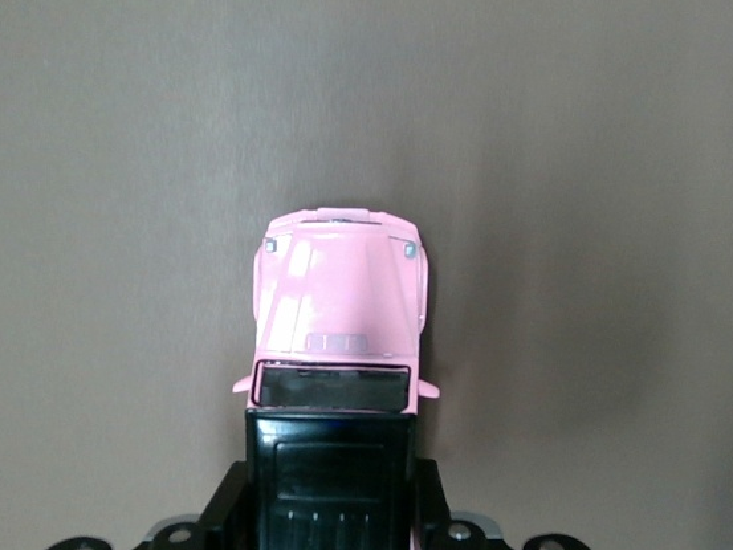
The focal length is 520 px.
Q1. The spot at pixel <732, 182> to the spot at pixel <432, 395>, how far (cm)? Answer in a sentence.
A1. It comes to 11.8 cm.

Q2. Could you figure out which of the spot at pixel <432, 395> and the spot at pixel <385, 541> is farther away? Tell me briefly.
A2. The spot at pixel <432, 395>, I'd say.

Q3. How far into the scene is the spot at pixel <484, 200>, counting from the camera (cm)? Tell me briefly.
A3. 16.6 cm from the camera.

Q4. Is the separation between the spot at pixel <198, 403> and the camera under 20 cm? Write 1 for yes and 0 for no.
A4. 1

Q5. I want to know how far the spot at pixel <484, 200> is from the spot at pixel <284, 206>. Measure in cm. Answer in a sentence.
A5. I get 6.4 cm.

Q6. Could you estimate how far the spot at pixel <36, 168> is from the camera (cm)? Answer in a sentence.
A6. I'd say 16.5 cm.

